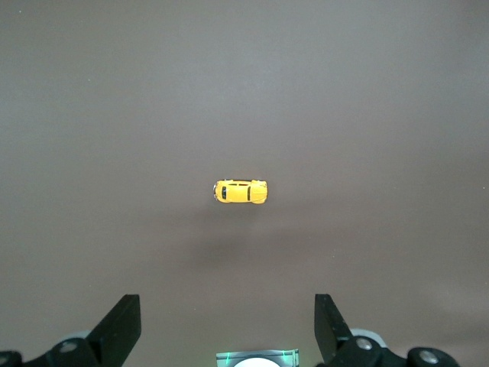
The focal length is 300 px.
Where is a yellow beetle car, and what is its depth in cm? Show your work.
Position in the image: (228, 190)
Endpoints: (213, 191), (267, 191)
Size in pixels = 267 - 213 = 54 px
Actual size: about 10.9 cm
Distance from the camera = focal length * actual size / size in pixels = 300 * 10.9 / 54 = 60.6 cm
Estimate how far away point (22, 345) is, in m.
0.695
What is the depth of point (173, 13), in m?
0.561
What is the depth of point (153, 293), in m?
0.670
